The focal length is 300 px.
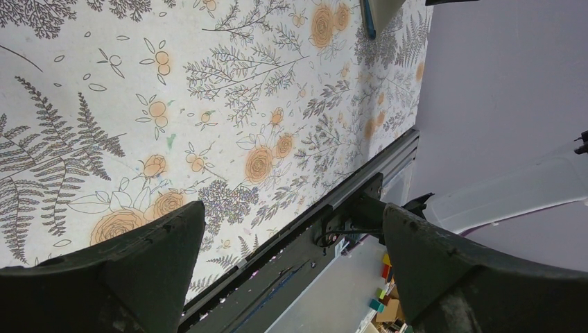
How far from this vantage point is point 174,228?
11.0 centimetres

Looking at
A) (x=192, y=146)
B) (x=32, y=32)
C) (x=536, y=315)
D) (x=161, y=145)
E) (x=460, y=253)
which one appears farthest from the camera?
(x=192, y=146)

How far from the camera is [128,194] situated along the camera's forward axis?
22.2 cm

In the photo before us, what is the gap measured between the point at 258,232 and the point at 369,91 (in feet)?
0.92

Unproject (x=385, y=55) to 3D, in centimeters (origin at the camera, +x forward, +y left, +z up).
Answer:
(47.8, -14.4, 18.3)

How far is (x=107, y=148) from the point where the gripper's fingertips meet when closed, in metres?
0.14

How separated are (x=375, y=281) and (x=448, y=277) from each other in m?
0.81

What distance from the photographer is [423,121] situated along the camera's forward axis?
71.3cm

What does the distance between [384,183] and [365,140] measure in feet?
0.54

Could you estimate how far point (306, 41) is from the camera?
325 mm

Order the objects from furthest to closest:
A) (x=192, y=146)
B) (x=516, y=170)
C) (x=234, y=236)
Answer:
1. (x=516, y=170)
2. (x=234, y=236)
3. (x=192, y=146)

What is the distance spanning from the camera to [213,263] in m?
0.32

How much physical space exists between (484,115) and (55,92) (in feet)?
2.33

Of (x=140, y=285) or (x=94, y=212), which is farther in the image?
(x=94, y=212)

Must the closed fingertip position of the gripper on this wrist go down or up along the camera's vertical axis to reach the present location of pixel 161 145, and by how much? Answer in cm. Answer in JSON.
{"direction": "up", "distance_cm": 3.8}

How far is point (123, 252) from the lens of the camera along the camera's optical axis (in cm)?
8.2

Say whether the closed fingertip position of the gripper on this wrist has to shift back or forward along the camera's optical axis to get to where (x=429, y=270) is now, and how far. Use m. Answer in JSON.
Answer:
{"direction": "back", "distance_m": 0.054}

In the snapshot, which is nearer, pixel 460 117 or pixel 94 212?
pixel 94 212

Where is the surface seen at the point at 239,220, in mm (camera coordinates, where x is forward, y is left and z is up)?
(326, 61, -56)

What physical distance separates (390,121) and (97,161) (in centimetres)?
49.9

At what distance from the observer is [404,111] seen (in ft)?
2.02

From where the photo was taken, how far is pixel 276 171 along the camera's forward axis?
35.1 centimetres

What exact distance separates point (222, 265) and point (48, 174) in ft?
0.63

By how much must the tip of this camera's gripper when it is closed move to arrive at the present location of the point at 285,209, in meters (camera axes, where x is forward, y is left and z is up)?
(0.238, 0.011, -0.033)

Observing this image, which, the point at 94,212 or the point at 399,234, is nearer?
the point at 399,234

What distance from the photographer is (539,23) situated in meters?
0.51

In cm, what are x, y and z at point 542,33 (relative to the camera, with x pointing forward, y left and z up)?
(51.5, -43.1, 23.7)
